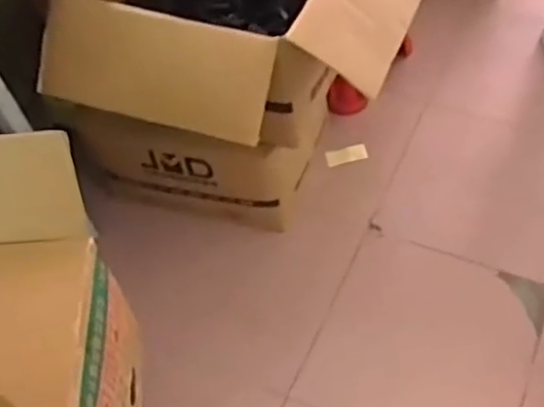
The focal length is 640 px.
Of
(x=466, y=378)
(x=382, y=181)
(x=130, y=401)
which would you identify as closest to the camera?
(x=130, y=401)

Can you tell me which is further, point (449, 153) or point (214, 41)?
point (449, 153)

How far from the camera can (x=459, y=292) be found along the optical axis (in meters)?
1.498

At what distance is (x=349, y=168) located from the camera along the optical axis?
70.69 inches

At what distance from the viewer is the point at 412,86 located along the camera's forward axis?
1.984 m

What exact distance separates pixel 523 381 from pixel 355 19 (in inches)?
34.18

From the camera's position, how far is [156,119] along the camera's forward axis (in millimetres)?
1331

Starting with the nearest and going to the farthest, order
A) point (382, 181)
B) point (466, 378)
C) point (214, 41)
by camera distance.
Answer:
point (214, 41) → point (466, 378) → point (382, 181)

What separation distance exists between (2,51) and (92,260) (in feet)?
2.116

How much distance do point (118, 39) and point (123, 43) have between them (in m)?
0.011

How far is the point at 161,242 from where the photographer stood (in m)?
1.632

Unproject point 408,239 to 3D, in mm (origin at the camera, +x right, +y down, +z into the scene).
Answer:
(359, 94, 1659)

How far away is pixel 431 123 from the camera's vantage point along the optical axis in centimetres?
191.1

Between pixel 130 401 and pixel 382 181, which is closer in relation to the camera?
pixel 130 401

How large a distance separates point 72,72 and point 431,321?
3.077 ft

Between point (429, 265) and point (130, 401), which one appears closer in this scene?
point (130, 401)

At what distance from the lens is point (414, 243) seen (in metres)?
1.615

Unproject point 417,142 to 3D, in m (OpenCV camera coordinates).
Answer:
(0.429, -0.182, 1.871)

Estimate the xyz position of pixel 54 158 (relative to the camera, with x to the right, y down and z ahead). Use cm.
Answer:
(-29.3, -6.0, 94.0)

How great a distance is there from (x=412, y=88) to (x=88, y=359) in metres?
1.413

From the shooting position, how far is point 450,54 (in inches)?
81.05

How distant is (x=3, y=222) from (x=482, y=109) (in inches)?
54.88

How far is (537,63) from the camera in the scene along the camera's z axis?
194.6cm
